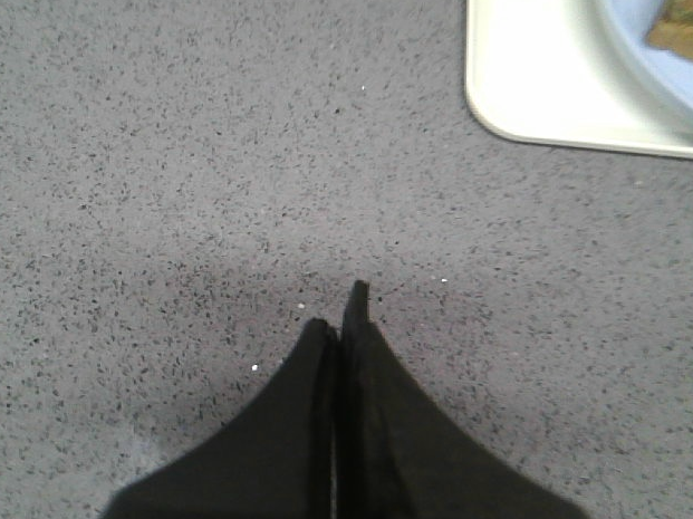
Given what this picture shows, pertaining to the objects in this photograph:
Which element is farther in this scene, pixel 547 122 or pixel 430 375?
pixel 547 122

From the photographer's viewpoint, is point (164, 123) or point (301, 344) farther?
point (164, 123)

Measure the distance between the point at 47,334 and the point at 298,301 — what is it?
0.121m

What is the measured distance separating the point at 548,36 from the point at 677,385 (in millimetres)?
214

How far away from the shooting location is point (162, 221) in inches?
11.39

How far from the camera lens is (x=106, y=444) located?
0.255m

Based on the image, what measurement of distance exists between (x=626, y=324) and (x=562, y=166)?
0.304 ft

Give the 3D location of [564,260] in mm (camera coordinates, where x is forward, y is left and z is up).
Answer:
(297, -117, 0)

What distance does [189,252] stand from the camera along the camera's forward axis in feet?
0.936

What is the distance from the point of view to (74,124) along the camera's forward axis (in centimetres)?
30.3

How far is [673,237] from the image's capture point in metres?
0.305

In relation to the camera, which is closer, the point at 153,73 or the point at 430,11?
the point at 153,73

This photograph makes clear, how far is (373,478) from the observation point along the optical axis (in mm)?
69

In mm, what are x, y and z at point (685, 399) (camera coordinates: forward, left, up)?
(278, -169, -69)

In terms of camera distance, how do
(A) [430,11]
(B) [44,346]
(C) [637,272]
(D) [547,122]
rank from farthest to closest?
(A) [430,11]
(D) [547,122]
(C) [637,272]
(B) [44,346]

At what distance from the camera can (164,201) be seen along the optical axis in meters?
0.293

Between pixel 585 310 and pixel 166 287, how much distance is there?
0.216 meters

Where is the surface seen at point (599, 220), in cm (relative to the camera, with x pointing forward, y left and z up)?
(30.5, -14.1, 2.2)

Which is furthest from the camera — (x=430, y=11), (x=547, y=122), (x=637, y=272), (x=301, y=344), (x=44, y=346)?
(x=430, y=11)

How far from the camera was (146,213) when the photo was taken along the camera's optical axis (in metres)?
0.290

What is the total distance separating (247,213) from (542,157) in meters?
0.171

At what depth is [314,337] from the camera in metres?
0.106

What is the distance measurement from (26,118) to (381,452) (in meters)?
0.313
